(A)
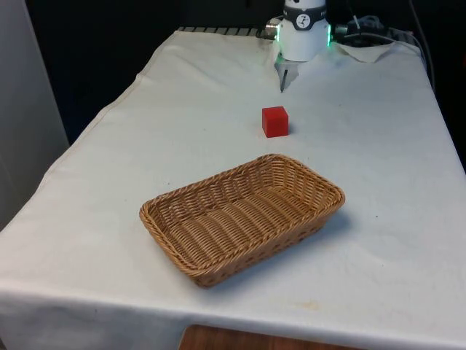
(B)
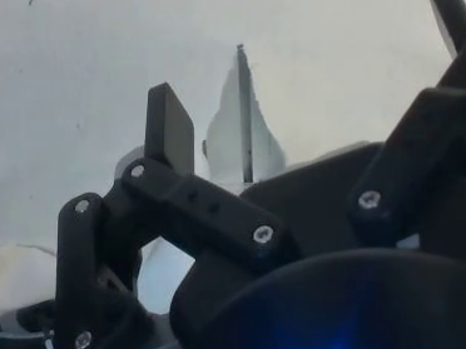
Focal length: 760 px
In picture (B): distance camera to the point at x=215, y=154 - 66.5 cm
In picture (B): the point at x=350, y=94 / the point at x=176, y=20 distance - 16.0 cm
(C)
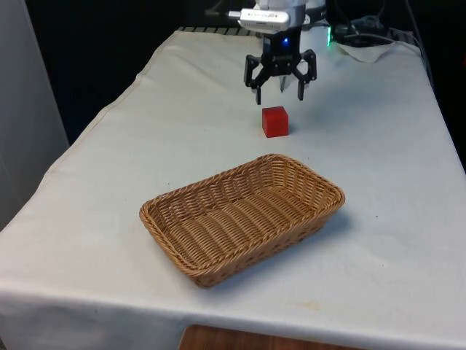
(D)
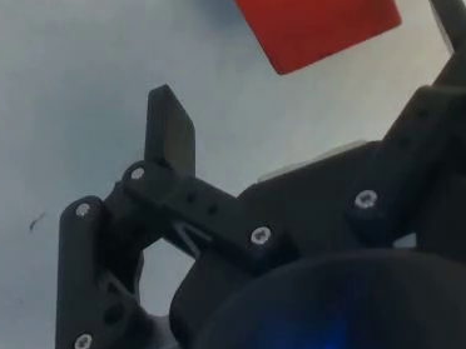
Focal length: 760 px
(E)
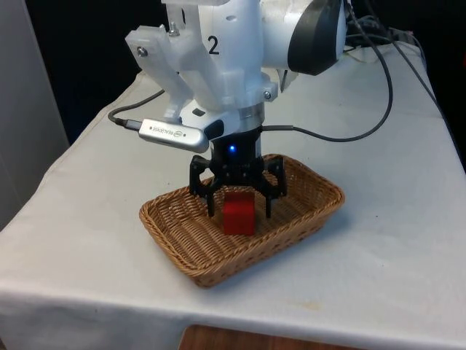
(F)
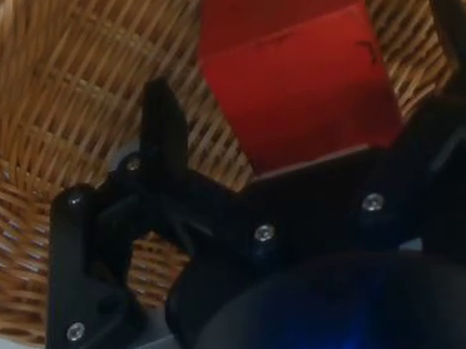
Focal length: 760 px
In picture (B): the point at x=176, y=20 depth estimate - 56.4 cm
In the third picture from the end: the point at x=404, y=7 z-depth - 32.3 cm
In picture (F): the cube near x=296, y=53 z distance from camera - 21.2 cm
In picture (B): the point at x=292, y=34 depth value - 57.9 cm
